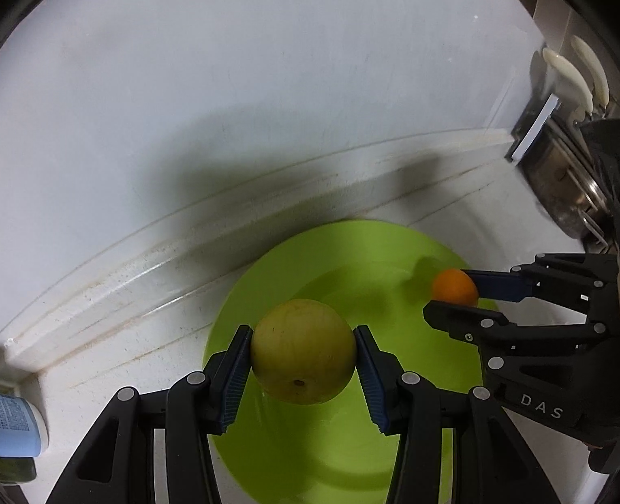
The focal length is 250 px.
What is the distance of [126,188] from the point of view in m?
0.093

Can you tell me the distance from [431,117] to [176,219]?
209 mm

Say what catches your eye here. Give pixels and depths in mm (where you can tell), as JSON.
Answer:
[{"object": "yellow-green pear", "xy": [303, 350], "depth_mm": 90}, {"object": "white wall", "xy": [264, 93], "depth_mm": 98}, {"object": "green plate", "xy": [305, 470], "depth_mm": 105}, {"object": "counter", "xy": [115, 381], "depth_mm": 124}, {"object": "blue-labelled bottle", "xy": [5, 422]}]

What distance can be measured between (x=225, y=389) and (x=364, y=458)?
11.5 cm

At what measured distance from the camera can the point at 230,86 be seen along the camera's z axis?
0.086 m

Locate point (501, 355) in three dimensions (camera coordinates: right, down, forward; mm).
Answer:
(86, 44, 79)

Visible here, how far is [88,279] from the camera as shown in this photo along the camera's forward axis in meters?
0.111

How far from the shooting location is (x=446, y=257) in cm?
17.7

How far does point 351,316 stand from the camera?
0.162 metres

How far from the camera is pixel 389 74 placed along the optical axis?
0.119 meters

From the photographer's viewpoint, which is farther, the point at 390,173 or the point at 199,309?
the point at 390,173

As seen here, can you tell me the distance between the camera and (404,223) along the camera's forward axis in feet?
0.703

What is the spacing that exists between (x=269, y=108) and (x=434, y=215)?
0.617ft

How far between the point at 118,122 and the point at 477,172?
38.0cm

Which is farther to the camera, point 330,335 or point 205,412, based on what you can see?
point 330,335

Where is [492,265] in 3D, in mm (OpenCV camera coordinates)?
(186, 10, 204)

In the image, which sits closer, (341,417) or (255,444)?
(255,444)

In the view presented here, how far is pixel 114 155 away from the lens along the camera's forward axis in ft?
0.253
